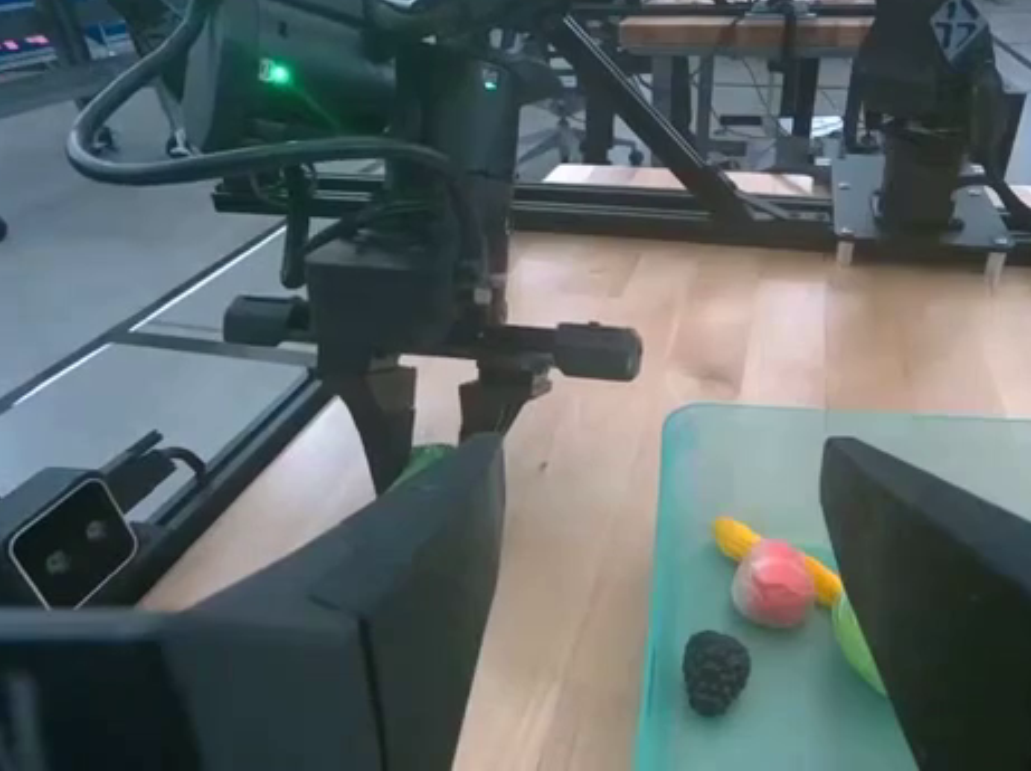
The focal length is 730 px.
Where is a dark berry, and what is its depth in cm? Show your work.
Position in the image: (716, 655)
Edges: (685, 673), (748, 673)
Size in pixels = 748 - 685 = 63 px
True size ≈ 2.1 cm
Depth = focal length × true size / size in pixels = 730 × 2.1 / 63 = 24.3 cm
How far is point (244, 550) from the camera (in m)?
0.329
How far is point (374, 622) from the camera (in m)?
0.061
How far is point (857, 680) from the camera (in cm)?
26.1
